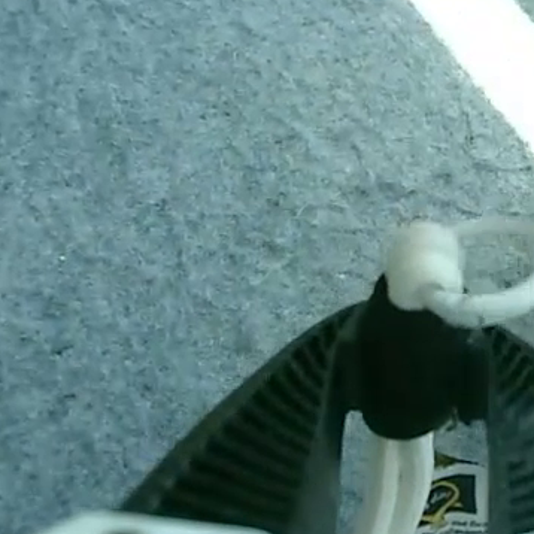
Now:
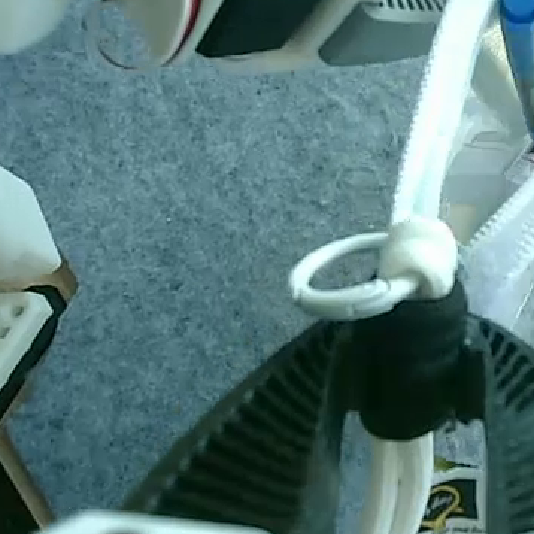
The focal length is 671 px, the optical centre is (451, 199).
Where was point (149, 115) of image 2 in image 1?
[56, 132]
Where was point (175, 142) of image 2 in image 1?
[86, 165]
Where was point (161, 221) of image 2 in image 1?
[52, 260]
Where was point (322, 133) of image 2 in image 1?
[280, 165]
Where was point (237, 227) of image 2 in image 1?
[160, 272]
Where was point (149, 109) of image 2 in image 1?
[57, 126]
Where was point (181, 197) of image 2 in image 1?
[84, 231]
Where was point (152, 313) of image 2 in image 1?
[21, 385]
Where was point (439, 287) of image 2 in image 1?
moved
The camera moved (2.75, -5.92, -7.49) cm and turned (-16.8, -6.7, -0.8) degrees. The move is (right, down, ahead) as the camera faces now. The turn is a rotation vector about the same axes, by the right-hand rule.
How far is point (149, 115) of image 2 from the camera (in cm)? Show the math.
In image 1: (56, 132)
Lens distortion: small
With the camera's turn undone = (56, 132) rotated by (16.8, 6.7, 0.8) degrees = (133, -73)
Parallax in y = -73 - 115 = -188 px
Pixels from centre = -73 - 199 = -272 px
Depth = (focal length × move down - pixels from centre × move ahead) / parallax = (671 × (-5.92) - (-272) × (-7.49)) / (-188) = (-3972.32 - 2037.28) / (-188) = -6009.6 / (-188) = 32.0 cm
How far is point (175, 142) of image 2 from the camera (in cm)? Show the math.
In image 1: (86, 165)
Lens distortion: small
With the camera's turn undone = (86, 165) rotated by (16.8, 6.7, 0.8) degrees = (166, -38)
Parallax in y = -38 - 142 = -180 px
Pixels from centre = -38 - 199 = -237 px
Depth = (focal length × move down - pixels from centre × move ahead) / parallax = (671 × (-5.92) - (-237) × (-7.49)) / (-180) = (-3972.32 - 1775.13) / (-180) = -5747.45 / (-180) = 31.9 cm
